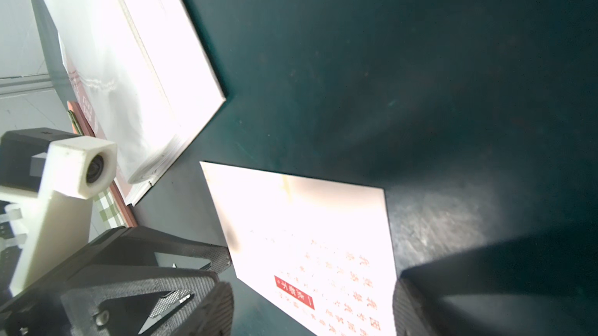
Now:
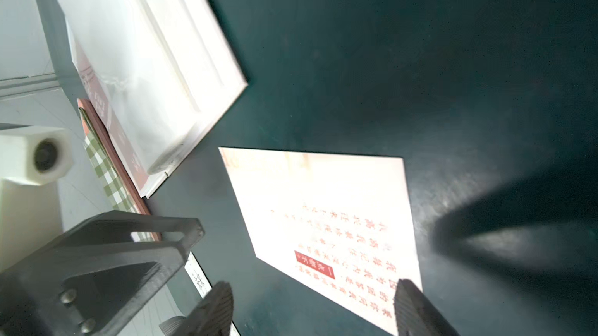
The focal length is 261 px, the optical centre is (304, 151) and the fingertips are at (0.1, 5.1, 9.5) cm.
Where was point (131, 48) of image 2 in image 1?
[114, 55]
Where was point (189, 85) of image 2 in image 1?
[169, 96]
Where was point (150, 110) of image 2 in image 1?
[133, 119]
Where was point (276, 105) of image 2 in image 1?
[254, 122]
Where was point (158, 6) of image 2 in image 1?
[139, 13]
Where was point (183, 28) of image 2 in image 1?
[163, 37]
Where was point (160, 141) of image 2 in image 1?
[143, 151]
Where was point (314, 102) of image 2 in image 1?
[292, 123]
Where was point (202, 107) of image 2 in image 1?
[181, 120]
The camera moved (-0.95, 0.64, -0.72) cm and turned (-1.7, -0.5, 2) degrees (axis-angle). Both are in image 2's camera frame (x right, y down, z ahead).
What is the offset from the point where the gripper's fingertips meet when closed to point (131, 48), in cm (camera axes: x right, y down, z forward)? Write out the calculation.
In image 1: (114, 55)
Lens distortion: small
With the camera's turn undone = (114, 55) rotated by (1.7, 0.5, -2) degrees = (112, 53)
Parallax in x = 112 - 131 = -19 px
Pixels from centre = 112 - 304 = -192 px
Depth = (focal length × move right - pixels from centre × move ahead) / parallax = (261 × (-0.95) - (-192) × (-0.72)) / (-19) = (-247.95 - 138.24) / (-19) = -386.19 / (-19) = 20.3 cm
Right of the camera ≈ -13.5 cm
Down from the camera ≈ -7.4 cm
From the fingertips = (right, down, depth) - fingertips = (-13.5, -7.4, 20.3) - (0.1, 5.1, 9.5) = (-13.6, -12.5, 10.8) cm
If I closed now, would that point be between the fingertips? no
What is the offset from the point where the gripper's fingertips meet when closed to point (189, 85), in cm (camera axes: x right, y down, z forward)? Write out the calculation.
In image 1: (169, 96)
Lens distortion: small
With the camera's turn undone = (169, 96) rotated by (1.7, 0.5, -2) degrees = (169, 93)
Parallax in x = 169 - 189 = -20 px
Pixels from centre = 169 - 304 = -135 px
Depth = (focal length × move right - pixels from centre × move ahead) / parallax = (261 × (-0.95) - (-135) × (-0.72)) / (-20) = (-247.95 - 97.2) / (-20) = -345.15 / (-20) = 17.3 cm
Right of the camera ≈ -7.6 cm
Down from the camera ≈ -4.0 cm
From the fingertips = (right, down, depth) - fingertips = (-7.6, -4.0, 17.3) - (0.1, 5.1, 9.5) = (-7.7, -9.1, 7.8) cm
If I closed now, would that point be between the fingertips? no
